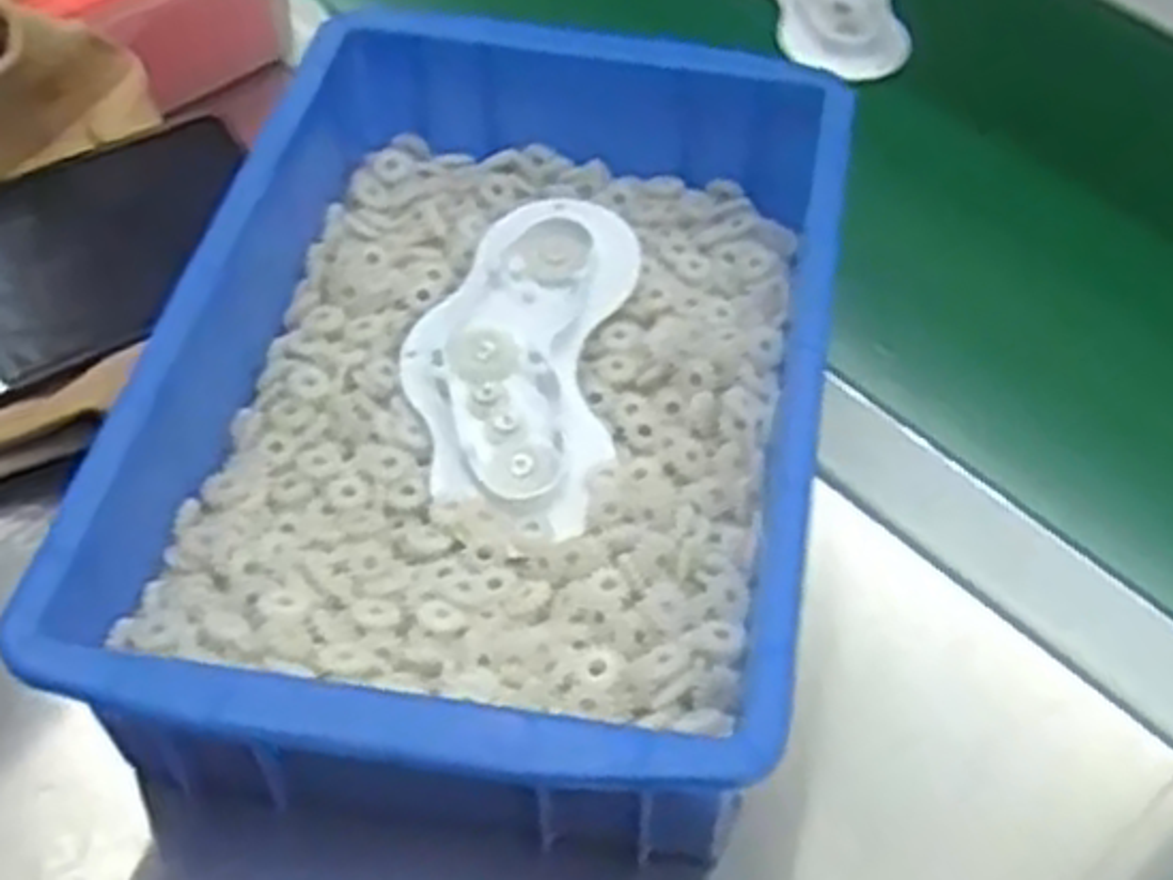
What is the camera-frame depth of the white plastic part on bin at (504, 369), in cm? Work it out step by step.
Edges: (583, 200), (539, 531)
True span parallel to the image plane ≈ 11.9 cm
Span in the image = √((583 − 539)² + (531 − 200)²) = 334 px
Focal length ≈ 1400 px
Depth = focal length × true span ÷ span in the image = 1400 × 11.9 ÷ 334 = 49.9 cm
